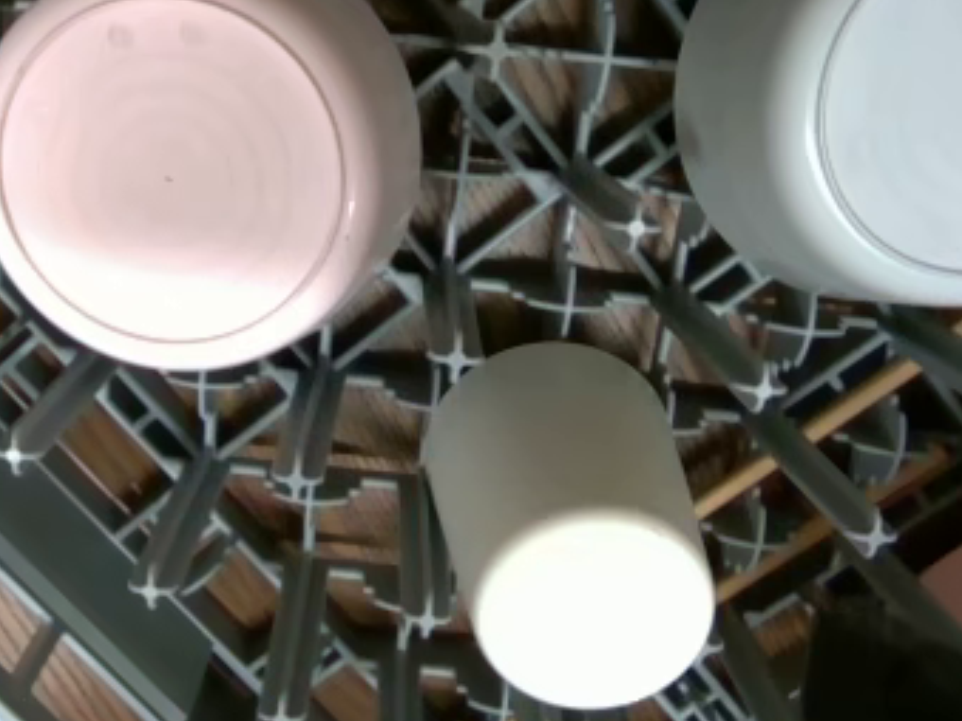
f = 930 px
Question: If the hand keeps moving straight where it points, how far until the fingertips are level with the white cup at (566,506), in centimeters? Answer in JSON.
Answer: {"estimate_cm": 9.8}

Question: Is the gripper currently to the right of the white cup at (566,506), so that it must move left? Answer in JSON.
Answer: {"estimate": false}

